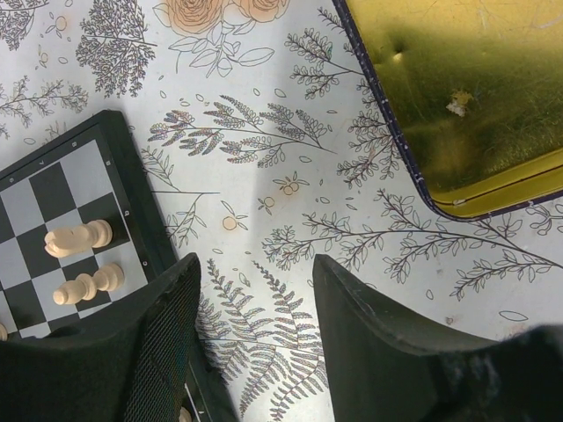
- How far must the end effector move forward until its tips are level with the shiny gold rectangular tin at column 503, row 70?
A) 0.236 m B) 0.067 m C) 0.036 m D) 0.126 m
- B
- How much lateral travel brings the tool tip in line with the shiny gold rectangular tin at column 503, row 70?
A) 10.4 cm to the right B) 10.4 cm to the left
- A
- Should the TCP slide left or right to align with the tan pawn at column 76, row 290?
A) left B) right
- A
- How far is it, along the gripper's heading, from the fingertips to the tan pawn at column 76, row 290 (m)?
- 0.018 m
